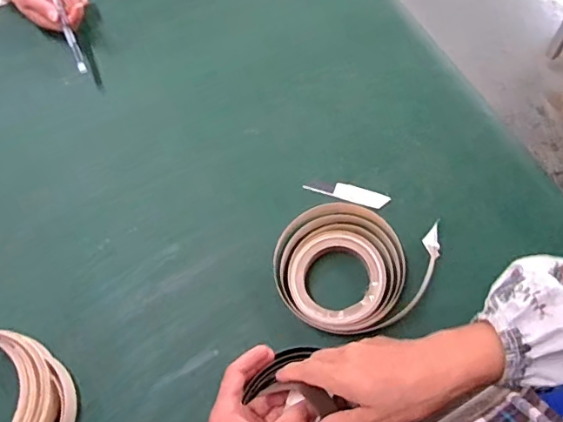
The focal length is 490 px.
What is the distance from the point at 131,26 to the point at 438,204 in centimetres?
52.2

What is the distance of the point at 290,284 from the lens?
1.825 feet

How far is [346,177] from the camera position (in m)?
0.620

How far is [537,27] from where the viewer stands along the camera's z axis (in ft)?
5.885

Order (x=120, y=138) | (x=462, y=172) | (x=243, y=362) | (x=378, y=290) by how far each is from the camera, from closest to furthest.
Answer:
(x=243, y=362)
(x=378, y=290)
(x=462, y=172)
(x=120, y=138)

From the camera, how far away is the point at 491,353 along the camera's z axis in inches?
14.05

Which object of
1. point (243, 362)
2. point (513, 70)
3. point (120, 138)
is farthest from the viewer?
point (513, 70)

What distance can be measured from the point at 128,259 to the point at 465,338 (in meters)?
0.419

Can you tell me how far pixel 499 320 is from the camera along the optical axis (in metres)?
0.366

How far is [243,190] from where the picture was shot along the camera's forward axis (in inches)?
25.58

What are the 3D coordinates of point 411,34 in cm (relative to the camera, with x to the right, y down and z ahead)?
(18.6, -25.4, 68.4)

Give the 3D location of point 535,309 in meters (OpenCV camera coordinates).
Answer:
(0.194, 0.075, 0.356)

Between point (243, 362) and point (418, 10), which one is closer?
point (243, 362)

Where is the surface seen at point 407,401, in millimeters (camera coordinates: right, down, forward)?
(95, 143, 359)

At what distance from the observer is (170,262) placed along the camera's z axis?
2.034 feet

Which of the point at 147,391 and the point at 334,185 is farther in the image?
the point at 334,185

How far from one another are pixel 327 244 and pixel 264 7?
384 mm

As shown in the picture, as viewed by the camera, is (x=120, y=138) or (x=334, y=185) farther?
(x=120, y=138)

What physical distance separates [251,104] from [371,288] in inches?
12.43

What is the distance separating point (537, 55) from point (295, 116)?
1.546 meters

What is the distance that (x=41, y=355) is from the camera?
0.562 m

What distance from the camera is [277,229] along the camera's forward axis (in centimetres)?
61.5

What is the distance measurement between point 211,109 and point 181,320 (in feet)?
0.974
